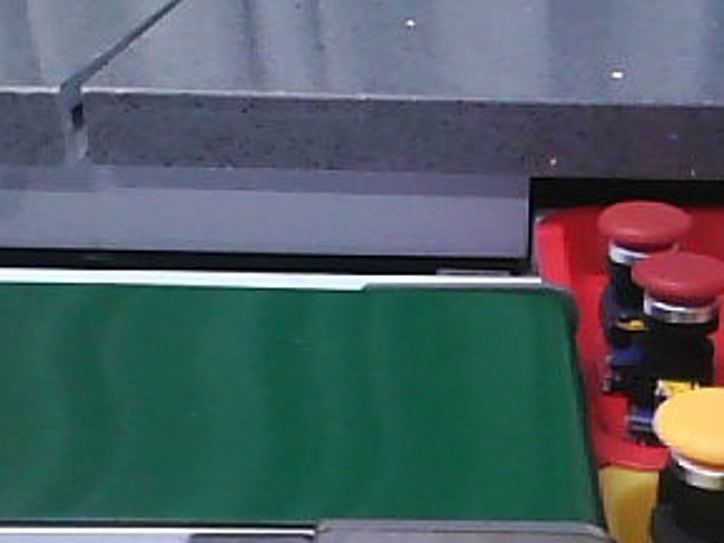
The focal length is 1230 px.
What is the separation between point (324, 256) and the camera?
0.655 m

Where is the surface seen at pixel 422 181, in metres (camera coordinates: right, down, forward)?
(0.030, -0.045, 0.626)

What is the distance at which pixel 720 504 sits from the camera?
0.347 metres

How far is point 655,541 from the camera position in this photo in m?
0.373

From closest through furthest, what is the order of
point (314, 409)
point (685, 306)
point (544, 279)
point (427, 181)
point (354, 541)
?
point (354, 541) → point (314, 409) → point (685, 306) → point (544, 279) → point (427, 181)

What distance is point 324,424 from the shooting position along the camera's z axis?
0.369m

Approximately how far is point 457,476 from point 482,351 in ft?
0.256

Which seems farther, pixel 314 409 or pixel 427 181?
pixel 427 181

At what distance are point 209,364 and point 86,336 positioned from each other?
4.8cm

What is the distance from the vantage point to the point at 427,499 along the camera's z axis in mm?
330

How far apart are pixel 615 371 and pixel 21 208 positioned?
32.3 centimetres

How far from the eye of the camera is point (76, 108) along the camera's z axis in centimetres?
62.7

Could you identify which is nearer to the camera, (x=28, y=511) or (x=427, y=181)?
(x=28, y=511)

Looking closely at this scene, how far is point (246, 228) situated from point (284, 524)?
340 millimetres

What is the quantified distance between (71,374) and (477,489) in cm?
14.2

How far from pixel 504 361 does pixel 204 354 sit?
9.9 cm

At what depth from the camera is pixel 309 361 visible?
0.406 meters

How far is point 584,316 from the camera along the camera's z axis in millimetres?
574

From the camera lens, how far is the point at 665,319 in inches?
17.45

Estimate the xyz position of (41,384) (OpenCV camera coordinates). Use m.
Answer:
(-0.099, 0.036, 0.394)

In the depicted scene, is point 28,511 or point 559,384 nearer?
point 28,511

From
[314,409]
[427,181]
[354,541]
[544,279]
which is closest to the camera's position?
[354,541]

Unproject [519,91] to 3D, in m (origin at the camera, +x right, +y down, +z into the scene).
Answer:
(0.078, -0.088, 0.610)
